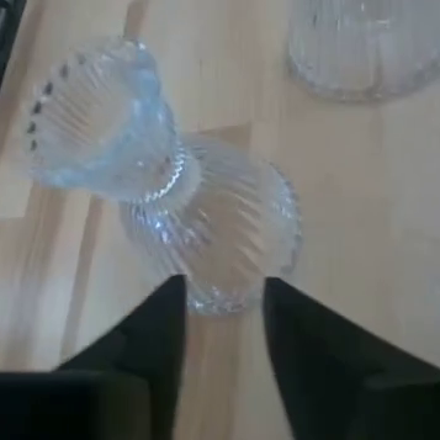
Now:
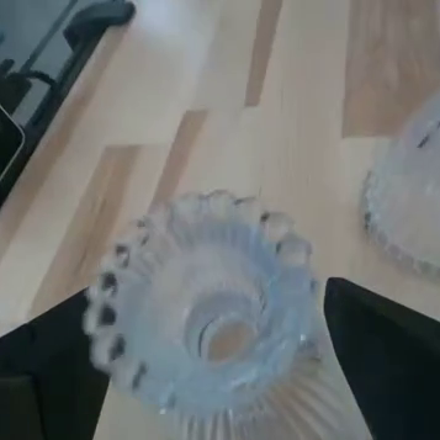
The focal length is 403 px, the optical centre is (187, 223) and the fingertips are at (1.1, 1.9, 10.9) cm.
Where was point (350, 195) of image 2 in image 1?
[276, 54]
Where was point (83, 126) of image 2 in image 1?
[40, 42]
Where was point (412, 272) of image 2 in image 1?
[329, 101]
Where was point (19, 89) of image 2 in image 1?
out of view
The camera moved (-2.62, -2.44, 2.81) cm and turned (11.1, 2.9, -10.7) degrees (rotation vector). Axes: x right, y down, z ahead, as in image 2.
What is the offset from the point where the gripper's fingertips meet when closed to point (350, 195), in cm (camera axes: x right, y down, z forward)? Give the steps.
Match in image 1: (276, 54)
Lens distortion: small
Corrected for the turn = (276, 54) rotated by (-11.1, -2.9, 10.7) degrees = (271, 157)
Shift in x = 271 - 350 = -79 px
Pixels from centre = 271 - 187 = 84 px
Depth = (focal length · move right - pixels from centre · move ahead) / shift = (403 · (-2.62) - 84 · 2.81) / (-79) = (-1055.86 - 236.04) / (-79) = -1291.9 / (-79) = 16.4 cm
Right of the camera = (x - centre x) · depth / focal length = (350 - 187) · 16.4 / 403 = 6.6 cm
Down from the camera = (y - centre y) · depth / focal length = (195 - 223) · 16.4 / 403 = -1.1 cm
From the fingertips = (right, down, depth) - fingertips = (6.6, -1.1, 16.4) - (1.1, 1.9, 10.9) = (5.5, -3.0, 5.5) cm
Between the fingers? no
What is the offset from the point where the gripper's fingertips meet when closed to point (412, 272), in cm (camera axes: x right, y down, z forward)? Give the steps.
Match in image 1: (329, 101)
Lens distortion: small
Corrected for the turn = (329, 101) rotated by (-11.1, -2.9, 10.7) degrees = (314, 208)
Shift in x = 314 - 412 = -98 px
Pixels from centre = 314 - 187 = 127 px
Depth = (focal length · move right - pixels from centre · move ahead) / shift = (403 · (-2.62) - 127 · 2.81) / (-98) = (-1055.86 - 356.87) / (-98) = -1412.73 / (-98) = 14.4 cm
Right of the camera = (x - centre x) · depth / focal length = (412 - 187) · 14.4 / 403 = 8.0 cm
Down from the camera = (y - centre y) · depth / focal length = (272 - 223) · 14.4 / 403 = 1.8 cm
From the fingertips = (right, down, depth) - fingertips = (8.0, 1.8, 14.4) - (1.1, 1.9, 10.9) = (6.9, -0.1, 3.5) cm
Between the fingers? no
